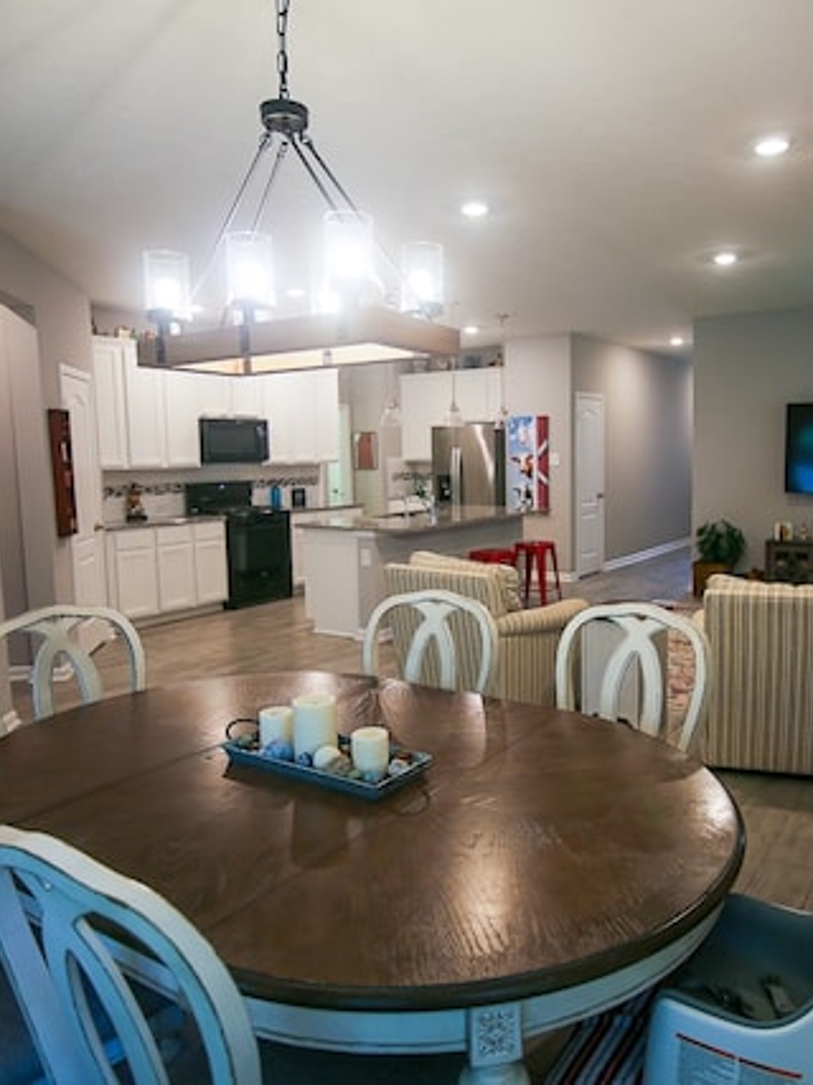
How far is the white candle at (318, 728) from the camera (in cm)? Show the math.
Endpoints: (313, 693), (313, 755)
True size ≈ 13.3 cm
Size in pixels = 755 − 693 = 62 px
Focal length ≈ 820 px
Depth = focal length × true size ÷ size in pixels = 820 × 13.3 ÷ 62 = 175.9 cm
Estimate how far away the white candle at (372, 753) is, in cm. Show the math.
Endpoints: (370, 725), (370, 780)
True size ≈ 11.1 cm
Size in pixels = 780 − 725 = 55 px
Depth = focal length × true size ÷ size in pixels = 820 × 11.1 ÷ 55 = 165.5 cm
